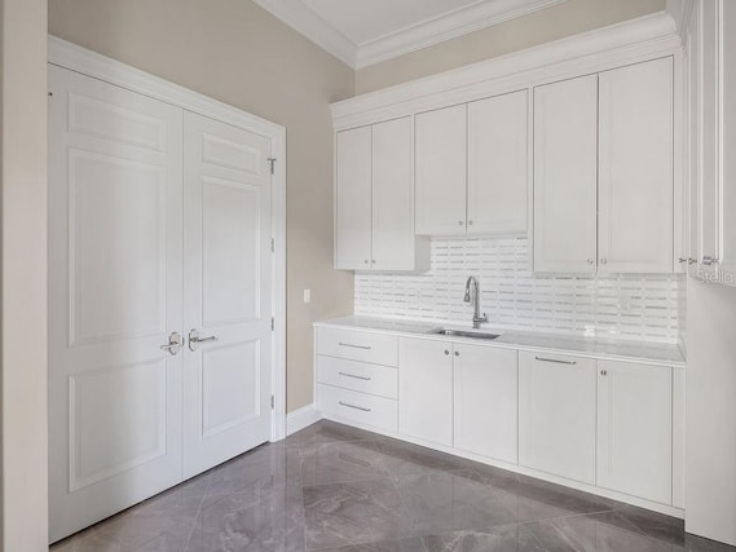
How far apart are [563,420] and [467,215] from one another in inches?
57.1

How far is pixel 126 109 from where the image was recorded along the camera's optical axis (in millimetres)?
2227

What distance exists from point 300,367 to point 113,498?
1.51m

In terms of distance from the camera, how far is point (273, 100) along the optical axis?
3135mm

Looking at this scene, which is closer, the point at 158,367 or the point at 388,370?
the point at 158,367

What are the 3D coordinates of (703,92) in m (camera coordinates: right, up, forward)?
(1.36, 0.75, 1.79)

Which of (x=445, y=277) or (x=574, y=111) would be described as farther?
(x=445, y=277)

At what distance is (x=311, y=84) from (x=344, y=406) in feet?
8.51

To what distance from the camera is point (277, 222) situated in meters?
3.13

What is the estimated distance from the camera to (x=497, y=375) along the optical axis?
8.96 ft

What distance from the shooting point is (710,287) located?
2083 mm

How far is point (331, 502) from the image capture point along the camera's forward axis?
7.90 feet

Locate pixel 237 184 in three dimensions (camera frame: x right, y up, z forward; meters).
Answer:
(-0.87, 0.61, 2.84)

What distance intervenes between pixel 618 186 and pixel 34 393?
2946 millimetres

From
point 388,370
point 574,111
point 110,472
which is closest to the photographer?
point 110,472

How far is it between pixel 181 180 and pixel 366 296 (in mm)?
1954

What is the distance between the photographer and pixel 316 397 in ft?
11.6

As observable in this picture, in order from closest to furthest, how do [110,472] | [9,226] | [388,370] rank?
[9,226], [110,472], [388,370]

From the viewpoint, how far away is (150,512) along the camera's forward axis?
7.39ft

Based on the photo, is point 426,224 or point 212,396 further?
point 426,224

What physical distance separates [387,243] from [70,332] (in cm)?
219

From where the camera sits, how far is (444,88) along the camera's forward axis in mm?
3108

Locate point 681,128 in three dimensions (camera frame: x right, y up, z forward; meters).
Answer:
(1.69, 0.80, 2.37)
